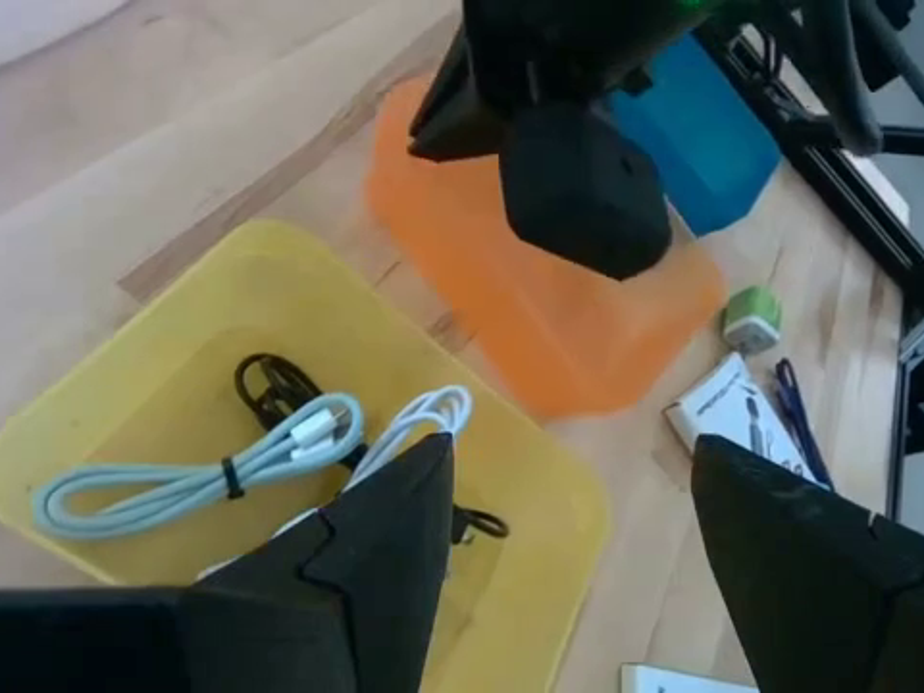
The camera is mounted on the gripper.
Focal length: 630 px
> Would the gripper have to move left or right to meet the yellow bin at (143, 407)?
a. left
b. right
a.
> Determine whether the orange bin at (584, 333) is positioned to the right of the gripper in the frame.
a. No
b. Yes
b.
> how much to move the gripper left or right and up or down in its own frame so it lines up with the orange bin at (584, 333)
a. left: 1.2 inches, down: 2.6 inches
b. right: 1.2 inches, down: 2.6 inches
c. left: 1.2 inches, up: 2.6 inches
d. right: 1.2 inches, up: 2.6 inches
b.
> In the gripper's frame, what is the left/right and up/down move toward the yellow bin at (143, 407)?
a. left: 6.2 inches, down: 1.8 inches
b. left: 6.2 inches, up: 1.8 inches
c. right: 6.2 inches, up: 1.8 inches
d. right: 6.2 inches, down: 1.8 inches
a.
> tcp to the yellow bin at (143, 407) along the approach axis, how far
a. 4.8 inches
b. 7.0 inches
a.
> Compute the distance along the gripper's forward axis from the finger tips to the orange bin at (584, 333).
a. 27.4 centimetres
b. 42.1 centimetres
a.
